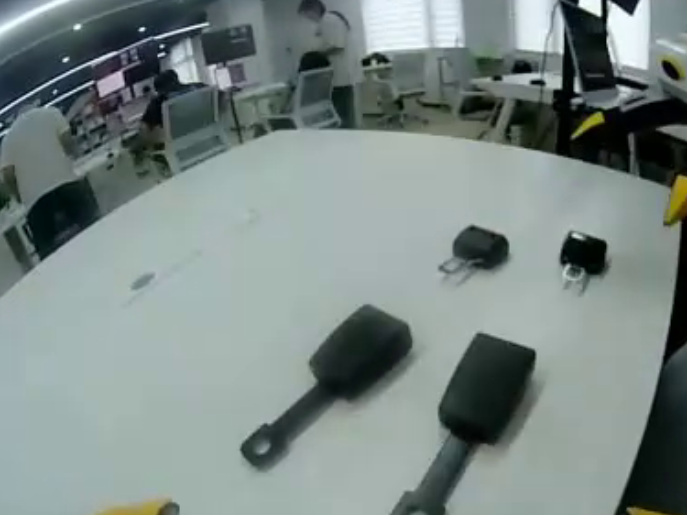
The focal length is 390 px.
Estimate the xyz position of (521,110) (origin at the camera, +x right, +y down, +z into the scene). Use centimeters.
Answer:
(113.6, -103.1, 228.4)

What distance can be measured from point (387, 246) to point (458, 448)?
273mm

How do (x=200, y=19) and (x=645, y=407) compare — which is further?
(x=200, y=19)

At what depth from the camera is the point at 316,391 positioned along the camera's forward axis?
28.6cm

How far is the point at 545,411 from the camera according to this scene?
23.2cm

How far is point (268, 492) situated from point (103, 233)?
77.0 cm

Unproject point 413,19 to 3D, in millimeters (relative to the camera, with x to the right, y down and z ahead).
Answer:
(730, -2999, 4118)

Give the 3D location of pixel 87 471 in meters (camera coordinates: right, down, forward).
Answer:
(-0.238, 0.173, 0.251)

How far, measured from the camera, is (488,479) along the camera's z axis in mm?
201

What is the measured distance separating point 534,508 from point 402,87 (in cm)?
419.2

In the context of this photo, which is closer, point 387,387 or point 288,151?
point 387,387

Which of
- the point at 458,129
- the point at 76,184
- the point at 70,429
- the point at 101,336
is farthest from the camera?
the point at 458,129

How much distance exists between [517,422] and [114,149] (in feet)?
10.27

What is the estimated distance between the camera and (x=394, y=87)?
3.64 metres

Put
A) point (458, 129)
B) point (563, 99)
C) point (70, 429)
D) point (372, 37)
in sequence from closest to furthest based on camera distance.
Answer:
1. point (70, 429)
2. point (563, 99)
3. point (458, 129)
4. point (372, 37)

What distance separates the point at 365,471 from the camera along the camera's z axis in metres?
0.23

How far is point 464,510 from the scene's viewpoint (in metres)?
0.19

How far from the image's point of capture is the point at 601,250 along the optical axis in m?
0.35

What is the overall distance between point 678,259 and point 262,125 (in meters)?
3.03

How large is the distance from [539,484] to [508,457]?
0.095 ft

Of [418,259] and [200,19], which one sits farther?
[200,19]

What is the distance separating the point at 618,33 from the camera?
8.861 feet

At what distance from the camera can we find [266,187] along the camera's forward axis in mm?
721
